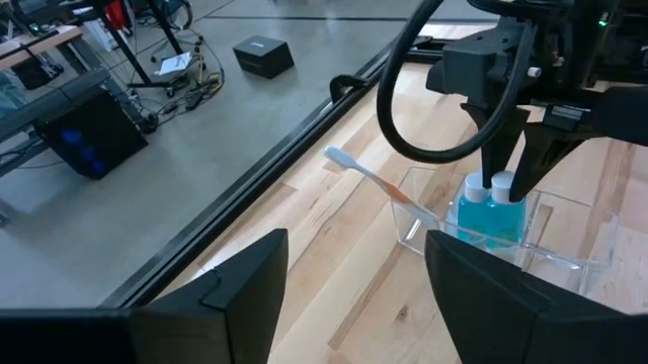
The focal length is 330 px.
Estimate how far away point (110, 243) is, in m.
1.877
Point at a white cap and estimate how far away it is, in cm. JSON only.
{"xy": [476, 193], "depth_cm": 30.1}
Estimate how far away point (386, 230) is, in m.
0.410
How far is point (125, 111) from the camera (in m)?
2.407
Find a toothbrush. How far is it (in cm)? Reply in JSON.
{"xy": [340, 157], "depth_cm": 29.0}
